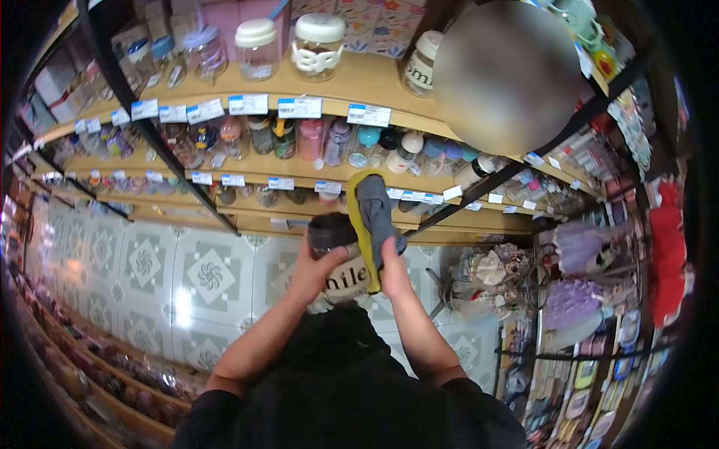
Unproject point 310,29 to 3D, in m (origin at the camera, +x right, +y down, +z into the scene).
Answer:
(-0.066, -0.292, 0.279)

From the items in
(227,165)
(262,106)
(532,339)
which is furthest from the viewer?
(532,339)

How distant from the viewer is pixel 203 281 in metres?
1.138

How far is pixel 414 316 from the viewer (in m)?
0.328

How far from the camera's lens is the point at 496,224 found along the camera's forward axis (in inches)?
49.14

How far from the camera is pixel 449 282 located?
4.164 ft

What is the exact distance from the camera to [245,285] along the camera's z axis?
3.976 feet

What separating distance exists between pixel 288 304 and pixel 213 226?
4.077ft

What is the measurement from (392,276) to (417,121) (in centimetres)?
33.1

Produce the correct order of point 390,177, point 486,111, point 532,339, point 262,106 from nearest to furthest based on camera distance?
point 262,106 < point 486,111 < point 390,177 < point 532,339

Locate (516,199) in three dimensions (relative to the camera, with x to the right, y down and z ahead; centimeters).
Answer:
(71.1, -5.4, 80.8)

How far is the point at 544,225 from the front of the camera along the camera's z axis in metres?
1.205

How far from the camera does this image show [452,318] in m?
1.264

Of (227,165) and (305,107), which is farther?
(227,165)

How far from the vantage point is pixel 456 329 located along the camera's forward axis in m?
1.260

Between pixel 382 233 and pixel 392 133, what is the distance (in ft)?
1.333

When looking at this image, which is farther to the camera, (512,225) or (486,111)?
(512,225)

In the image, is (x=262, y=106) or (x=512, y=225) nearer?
(x=262, y=106)

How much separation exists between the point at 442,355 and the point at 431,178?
1.850 ft

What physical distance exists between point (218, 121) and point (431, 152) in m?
0.614

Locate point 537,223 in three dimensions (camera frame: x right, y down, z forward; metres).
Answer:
(1.249, 0.077, 1.174)

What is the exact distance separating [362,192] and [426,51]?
299mm

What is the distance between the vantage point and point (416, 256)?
147.7 cm
